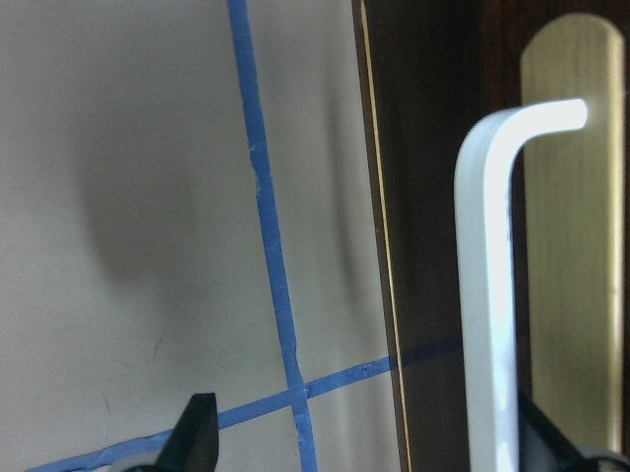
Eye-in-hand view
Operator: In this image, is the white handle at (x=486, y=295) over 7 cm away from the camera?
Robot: Yes.
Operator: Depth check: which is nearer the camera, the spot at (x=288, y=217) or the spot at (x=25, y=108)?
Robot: spot at (x=25, y=108)
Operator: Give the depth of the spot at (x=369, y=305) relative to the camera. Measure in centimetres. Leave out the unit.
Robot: 28.2
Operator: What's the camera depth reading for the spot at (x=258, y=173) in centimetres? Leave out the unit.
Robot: 24.7
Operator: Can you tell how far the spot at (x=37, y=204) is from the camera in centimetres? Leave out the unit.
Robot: 21.2
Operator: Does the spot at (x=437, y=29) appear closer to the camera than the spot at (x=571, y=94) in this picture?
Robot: No.
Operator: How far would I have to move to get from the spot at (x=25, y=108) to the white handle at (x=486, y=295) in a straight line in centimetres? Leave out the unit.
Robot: 20.9
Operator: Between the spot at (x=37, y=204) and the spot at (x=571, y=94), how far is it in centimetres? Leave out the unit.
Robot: 21.9
